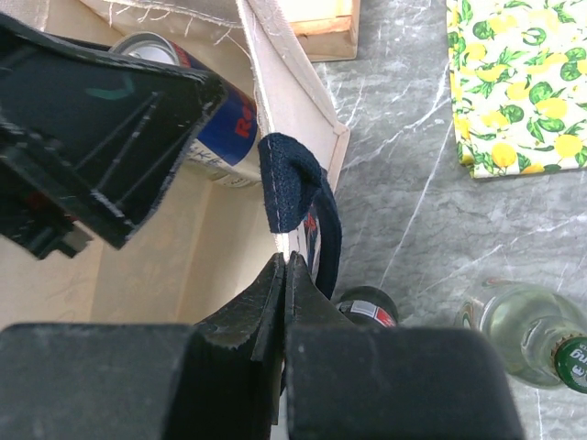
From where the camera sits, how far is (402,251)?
35.9 centimetres

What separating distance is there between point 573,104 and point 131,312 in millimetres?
444

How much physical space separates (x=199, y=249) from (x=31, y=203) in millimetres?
294

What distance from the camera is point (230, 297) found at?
39.2 centimetres

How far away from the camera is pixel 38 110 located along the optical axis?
100 millimetres

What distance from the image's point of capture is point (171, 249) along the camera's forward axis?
0.362 m

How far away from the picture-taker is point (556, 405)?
0.316m

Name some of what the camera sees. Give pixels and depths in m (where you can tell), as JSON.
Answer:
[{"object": "dark cola bottle", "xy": [367, 307], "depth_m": 0.232}, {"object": "green glass bottle", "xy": [523, 335]}, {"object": "blue-and-silver can", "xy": [225, 128], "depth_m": 0.201}, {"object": "dark strap handle", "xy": [289, 179], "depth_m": 0.130}]

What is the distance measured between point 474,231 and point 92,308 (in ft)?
1.114

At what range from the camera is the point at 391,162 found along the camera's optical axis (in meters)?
0.369

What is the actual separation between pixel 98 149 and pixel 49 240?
3.3 cm

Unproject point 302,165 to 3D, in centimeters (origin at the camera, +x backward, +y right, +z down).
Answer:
(-13.3, 0.1, -1.9)

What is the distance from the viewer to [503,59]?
343 mm

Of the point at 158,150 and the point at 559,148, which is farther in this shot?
the point at 559,148

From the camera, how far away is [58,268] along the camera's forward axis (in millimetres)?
240

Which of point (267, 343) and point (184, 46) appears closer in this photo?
point (267, 343)

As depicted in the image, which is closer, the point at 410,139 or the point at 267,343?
the point at 267,343

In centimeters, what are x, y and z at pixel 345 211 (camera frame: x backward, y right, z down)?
(-37.6, 4.7, -0.7)
